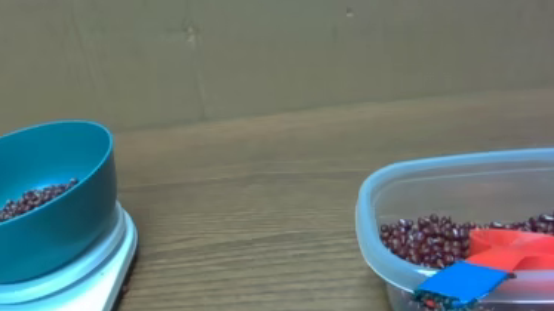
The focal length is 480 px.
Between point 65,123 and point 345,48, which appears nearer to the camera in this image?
point 65,123

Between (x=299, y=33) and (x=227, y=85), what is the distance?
11.1 cm

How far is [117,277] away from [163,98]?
12.86 inches

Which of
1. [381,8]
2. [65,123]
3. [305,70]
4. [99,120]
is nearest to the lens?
[65,123]

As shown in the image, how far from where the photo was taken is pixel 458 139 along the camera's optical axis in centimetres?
50.8

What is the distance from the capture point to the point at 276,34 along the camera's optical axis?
0.584 metres

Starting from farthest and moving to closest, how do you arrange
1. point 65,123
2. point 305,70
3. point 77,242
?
point 305,70 > point 65,123 > point 77,242

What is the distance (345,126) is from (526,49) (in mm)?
212

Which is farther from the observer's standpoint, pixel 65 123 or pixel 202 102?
pixel 202 102

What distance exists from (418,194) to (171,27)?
38.0cm

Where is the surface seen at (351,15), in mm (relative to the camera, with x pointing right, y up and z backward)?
(83, 160, -571)

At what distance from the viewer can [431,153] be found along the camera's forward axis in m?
0.494

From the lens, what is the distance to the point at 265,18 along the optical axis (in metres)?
0.576

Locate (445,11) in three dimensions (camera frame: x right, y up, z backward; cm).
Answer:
(18.1, 15.9, -56.4)

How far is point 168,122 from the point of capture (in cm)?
64.5

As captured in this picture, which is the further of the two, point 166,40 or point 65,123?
point 166,40

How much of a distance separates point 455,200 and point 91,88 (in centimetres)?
48.4

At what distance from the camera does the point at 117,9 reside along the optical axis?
1.900 feet

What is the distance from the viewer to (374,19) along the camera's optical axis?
57.2 centimetres

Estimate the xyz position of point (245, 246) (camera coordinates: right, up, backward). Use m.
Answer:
(-0.027, -0.075, -0.399)

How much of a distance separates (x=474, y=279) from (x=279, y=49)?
422mm

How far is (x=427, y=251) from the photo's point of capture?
317mm

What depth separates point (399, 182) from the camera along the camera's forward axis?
33.5 cm
